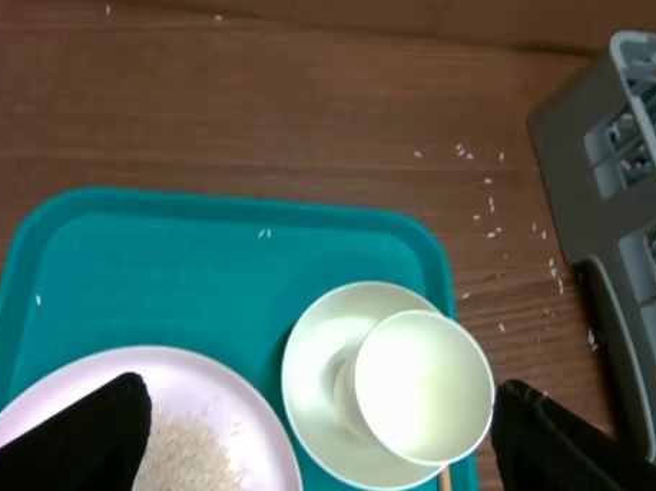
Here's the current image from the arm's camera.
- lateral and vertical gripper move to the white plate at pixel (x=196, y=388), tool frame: 3.0 inches to the left; 5.4 inches down.
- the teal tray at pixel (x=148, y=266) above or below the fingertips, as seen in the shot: Above.
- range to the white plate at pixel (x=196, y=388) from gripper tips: 8.3 inches.
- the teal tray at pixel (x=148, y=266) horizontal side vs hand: Left.
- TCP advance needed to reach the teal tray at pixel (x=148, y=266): 8.2 inches.
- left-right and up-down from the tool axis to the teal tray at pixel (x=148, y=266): 4.8 inches to the left; 3.5 inches down.
